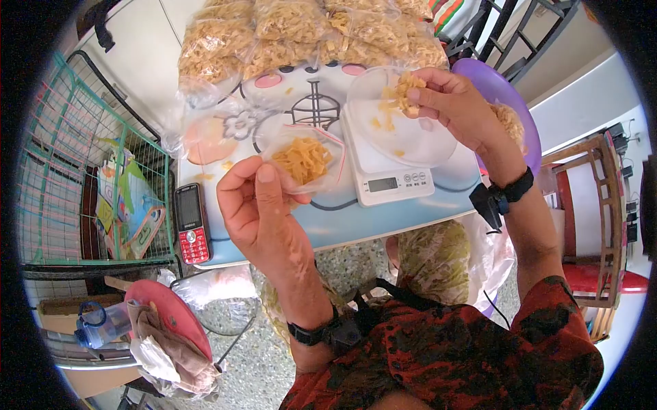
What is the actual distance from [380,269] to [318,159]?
731 mm

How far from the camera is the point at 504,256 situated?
48.2 cm

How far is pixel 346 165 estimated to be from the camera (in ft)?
1.084

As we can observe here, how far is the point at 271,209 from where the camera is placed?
0.168 metres

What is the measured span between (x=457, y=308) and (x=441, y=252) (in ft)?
0.425

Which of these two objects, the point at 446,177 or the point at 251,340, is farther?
the point at 251,340

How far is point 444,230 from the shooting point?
38.1cm

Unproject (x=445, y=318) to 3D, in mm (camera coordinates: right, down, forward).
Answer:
(162, 169, 252)

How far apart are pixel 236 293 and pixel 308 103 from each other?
663mm

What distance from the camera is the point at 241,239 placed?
0.569 feet

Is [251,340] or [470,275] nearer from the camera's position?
[470,275]

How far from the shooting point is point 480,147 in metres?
0.216

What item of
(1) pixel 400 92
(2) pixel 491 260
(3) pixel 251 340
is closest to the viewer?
(1) pixel 400 92

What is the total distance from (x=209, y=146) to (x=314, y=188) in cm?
23.7

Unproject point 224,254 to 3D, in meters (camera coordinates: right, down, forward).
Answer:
(-0.175, 0.076, 0.288)

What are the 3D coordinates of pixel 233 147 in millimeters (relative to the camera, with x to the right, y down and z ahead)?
(-169, -94, 305)

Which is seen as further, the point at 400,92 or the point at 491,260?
the point at 491,260

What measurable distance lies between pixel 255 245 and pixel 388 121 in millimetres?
269

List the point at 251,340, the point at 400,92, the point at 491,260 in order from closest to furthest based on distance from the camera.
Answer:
the point at 400,92 → the point at 491,260 → the point at 251,340

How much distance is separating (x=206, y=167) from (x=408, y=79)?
0.327 metres

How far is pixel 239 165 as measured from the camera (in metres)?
0.166

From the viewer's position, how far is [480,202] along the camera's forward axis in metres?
0.235

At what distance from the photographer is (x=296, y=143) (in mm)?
215
